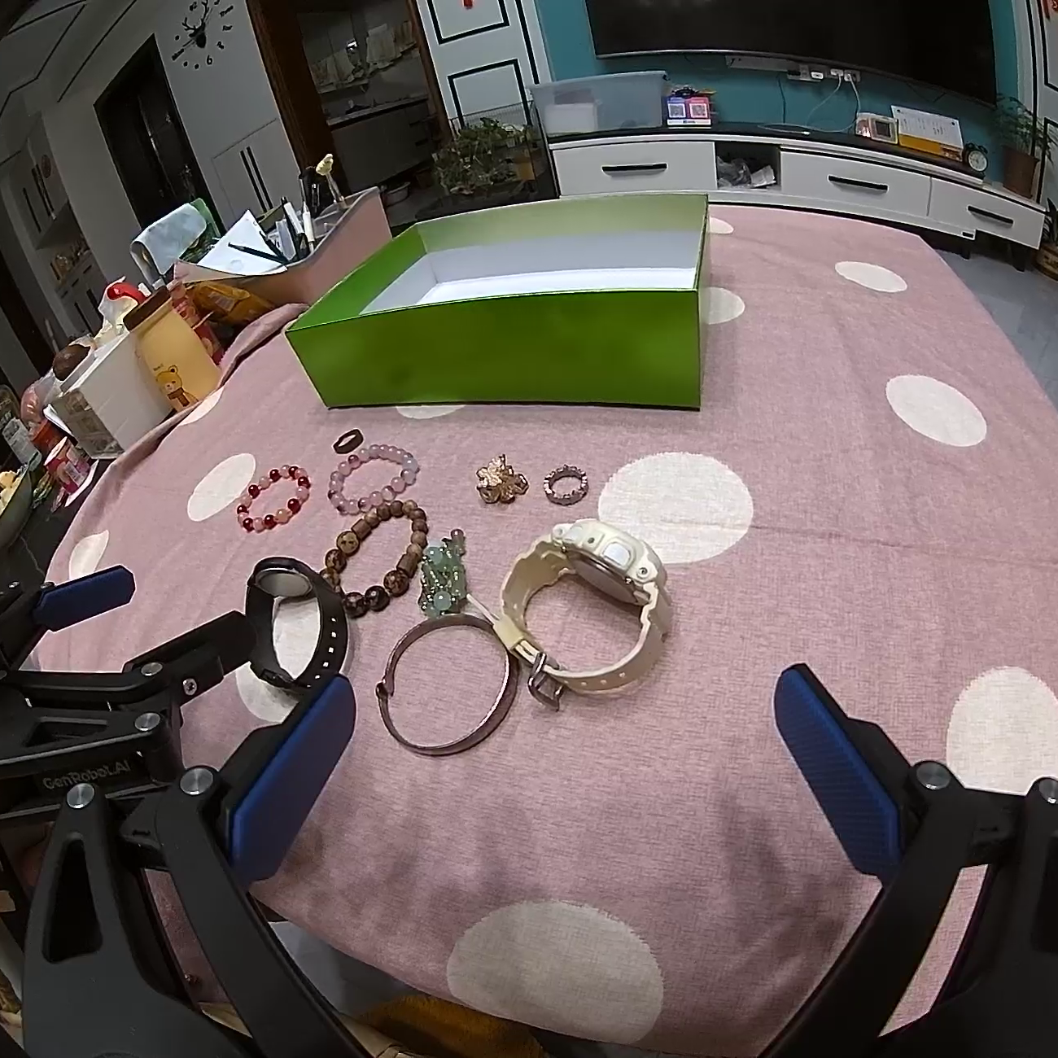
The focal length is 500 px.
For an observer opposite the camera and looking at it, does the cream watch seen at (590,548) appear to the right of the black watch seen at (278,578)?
no

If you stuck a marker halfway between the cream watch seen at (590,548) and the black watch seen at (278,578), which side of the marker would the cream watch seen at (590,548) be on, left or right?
right

